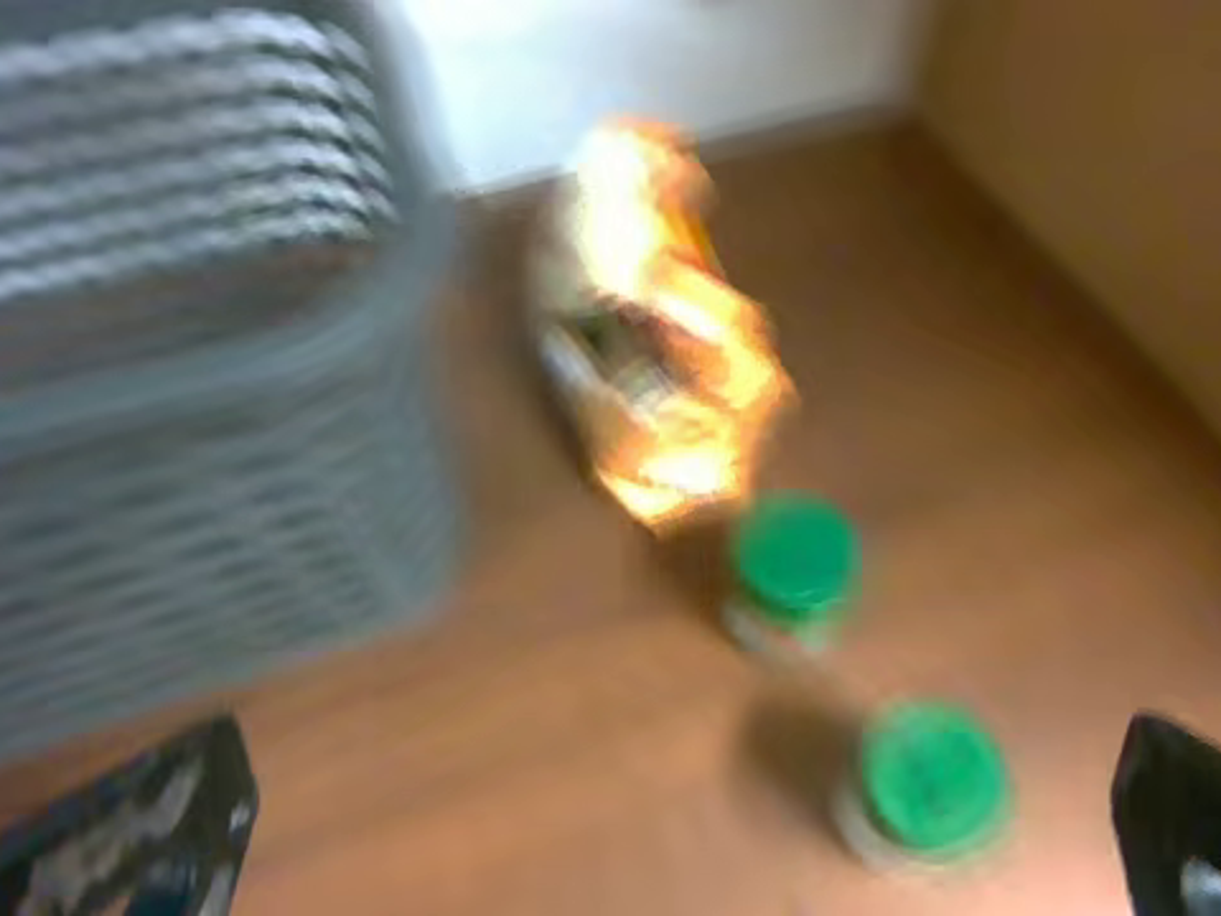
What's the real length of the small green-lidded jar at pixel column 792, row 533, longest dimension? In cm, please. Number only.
9.5
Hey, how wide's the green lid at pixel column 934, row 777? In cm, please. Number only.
6.7
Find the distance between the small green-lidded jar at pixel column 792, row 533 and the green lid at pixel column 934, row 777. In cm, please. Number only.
13.6
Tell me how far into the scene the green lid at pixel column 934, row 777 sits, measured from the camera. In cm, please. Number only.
37.1
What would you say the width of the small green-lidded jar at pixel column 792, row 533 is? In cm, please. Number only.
6.4
